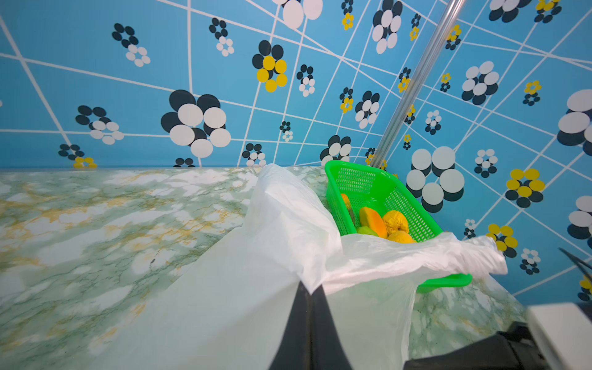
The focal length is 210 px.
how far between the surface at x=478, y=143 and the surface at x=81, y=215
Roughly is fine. 39 inches.
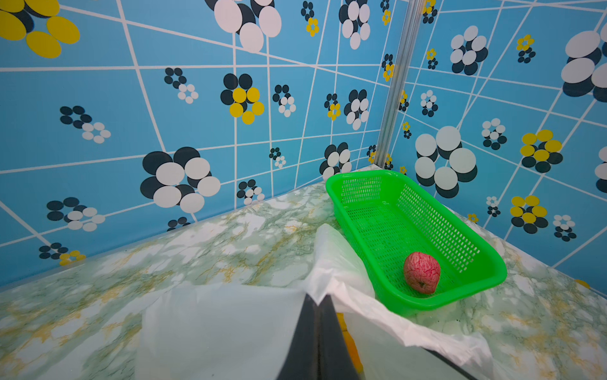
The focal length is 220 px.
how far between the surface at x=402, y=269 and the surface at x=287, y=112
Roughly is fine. 19 inches.
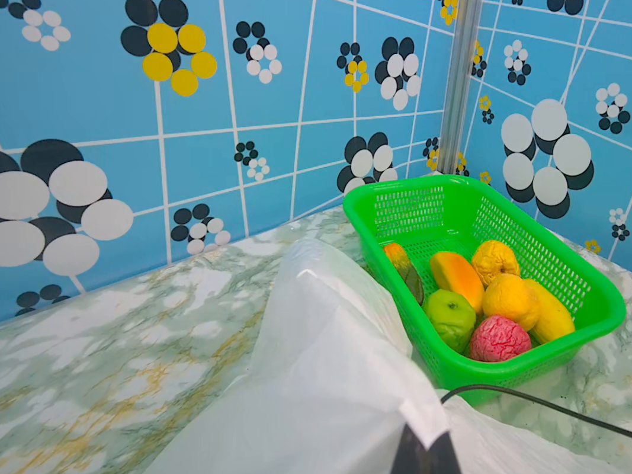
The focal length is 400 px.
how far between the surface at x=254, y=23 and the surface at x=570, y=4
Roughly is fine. 21 inches.
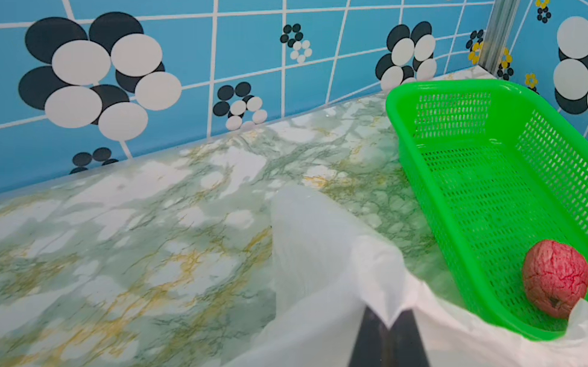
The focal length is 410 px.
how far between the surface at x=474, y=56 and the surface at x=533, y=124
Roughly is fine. 13 inches.
